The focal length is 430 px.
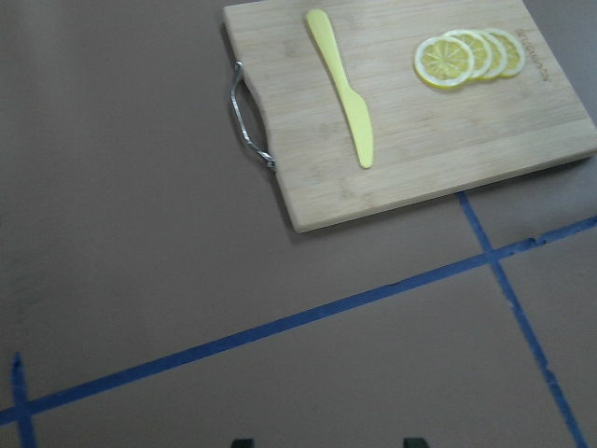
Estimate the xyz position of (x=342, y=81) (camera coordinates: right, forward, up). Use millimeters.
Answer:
(42, 413, 138)

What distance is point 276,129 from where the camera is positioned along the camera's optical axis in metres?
0.392

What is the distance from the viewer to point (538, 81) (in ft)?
1.460

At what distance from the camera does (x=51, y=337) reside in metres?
0.327

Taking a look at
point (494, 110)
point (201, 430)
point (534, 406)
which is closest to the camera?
point (201, 430)

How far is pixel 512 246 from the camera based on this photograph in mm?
400

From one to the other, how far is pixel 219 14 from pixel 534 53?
1.083ft

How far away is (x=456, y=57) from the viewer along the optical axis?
433 millimetres

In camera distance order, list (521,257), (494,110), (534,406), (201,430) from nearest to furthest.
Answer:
(201,430) → (534,406) → (521,257) → (494,110)

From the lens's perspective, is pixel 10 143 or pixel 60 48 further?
pixel 60 48

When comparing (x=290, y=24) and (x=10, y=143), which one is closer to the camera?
(x=10, y=143)

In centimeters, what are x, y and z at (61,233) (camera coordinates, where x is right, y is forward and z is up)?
(-19.3, 35.1, -0.6)

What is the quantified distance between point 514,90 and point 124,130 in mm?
380

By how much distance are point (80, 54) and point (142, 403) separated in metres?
0.316

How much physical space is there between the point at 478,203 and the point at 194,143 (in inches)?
10.63

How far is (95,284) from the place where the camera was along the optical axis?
343 millimetres

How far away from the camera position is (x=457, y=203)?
40.7 cm

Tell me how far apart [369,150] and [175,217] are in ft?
0.595

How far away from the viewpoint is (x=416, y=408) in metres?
0.345

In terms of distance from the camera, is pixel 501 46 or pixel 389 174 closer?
pixel 389 174

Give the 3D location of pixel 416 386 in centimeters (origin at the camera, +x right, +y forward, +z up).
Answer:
(9.5, 35.0, -12.9)

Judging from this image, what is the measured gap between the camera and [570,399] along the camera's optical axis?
14.29 inches

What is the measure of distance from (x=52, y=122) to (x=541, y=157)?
17.75 inches
